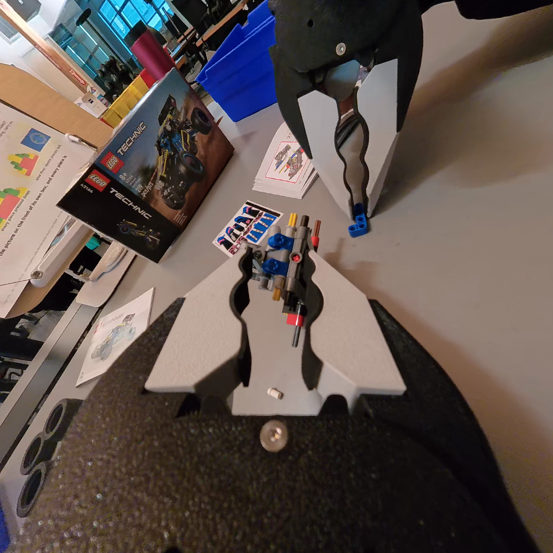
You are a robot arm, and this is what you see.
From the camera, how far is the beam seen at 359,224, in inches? 7.8 inches
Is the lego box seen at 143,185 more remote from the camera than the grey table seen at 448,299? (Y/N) Y
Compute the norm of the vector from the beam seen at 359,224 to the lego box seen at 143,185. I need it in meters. 0.310 meters
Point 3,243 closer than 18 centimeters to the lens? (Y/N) N
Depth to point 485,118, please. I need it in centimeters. 19.4 centimeters
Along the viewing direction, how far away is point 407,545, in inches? 1.5 inches
